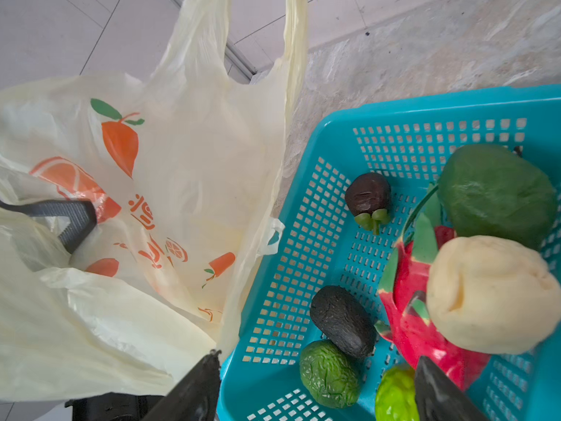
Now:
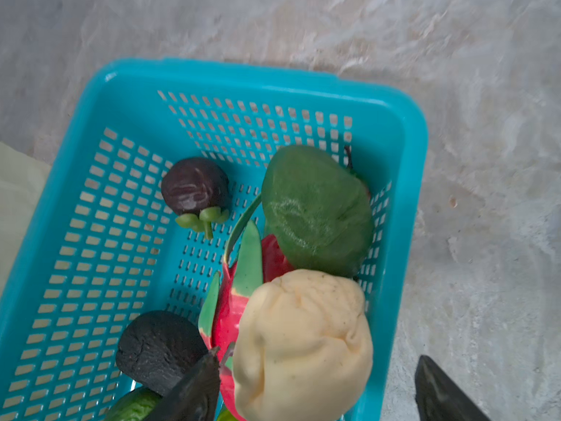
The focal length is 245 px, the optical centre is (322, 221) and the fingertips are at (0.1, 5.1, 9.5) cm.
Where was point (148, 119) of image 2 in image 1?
[342, 148]
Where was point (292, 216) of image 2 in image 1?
[473, 194]
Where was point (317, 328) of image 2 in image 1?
[510, 261]
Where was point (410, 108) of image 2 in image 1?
out of view
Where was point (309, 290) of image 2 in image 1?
[496, 242]
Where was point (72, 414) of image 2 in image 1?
[280, 346]
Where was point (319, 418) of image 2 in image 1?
[518, 327]
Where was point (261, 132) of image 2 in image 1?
[428, 147]
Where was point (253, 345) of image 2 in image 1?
[452, 271]
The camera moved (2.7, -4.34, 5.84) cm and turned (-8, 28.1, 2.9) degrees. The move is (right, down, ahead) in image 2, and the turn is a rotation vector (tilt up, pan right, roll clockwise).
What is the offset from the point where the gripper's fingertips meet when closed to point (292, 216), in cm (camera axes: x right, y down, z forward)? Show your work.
Same point in image 1: (473, 194)
Lens distortion: small
With the camera's turn undone = (473, 194) rotated by (8, -28.1, -2.9) degrees = (337, 161)
Shift in y = 161 - 216 = -55 px
Pixels from centre = 161 - 221 = -60 px
Depth = (focal length × move down - pixels from centre × move ahead) / shift = (245 × (-4.34) - (-60) × 5.84) / (-55) = (-1063.3 - (-350.4)) / (-55) = -712.9 / (-55) = 13.0 cm
Right of the camera = (x - centre x) × depth / focal length = (292 - 322) × 13.0 / 245 = -1.6 cm
Down from the camera = (y - centre y) × depth / focal length = (216 - 221) × 13.0 / 245 = -0.3 cm
Offset = (right, down, depth) - fingertips = (-1.6, -0.3, 13.0) - (0.1, 5.1, 9.5) = (-1.7, -5.4, 3.5) cm
Would the fingertips close on that exact spot? no
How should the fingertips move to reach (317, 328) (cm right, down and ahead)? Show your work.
Same point in image 1: (510, 261)
Lens distortion: small
With the camera's turn undone = (510, 261) rotated by (8, -28.1, -2.9) degrees = (362, 217)
Shift in y = 217 - 328 = -111 px
Pixels from centre = 217 - 221 = -4 px
Depth = (focal length × move down - pixels from centre × move ahead) / shift = (245 × (-4.34) - (-4) × 5.84) / (-111) = (-1063.3 - (-23.36)) / (-111) = -1039.94 / (-111) = 9.4 cm
Right of the camera ≈ -0.2 cm
Down from the camera ≈ 3.8 cm
Offset = (right, down, depth) - fingertips = (-0.2, 3.8, 9.4) - (0.1, 5.1, 9.5) = (-0.3, -1.3, -0.1) cm
Would the fingertips close on that exact spot? maybe
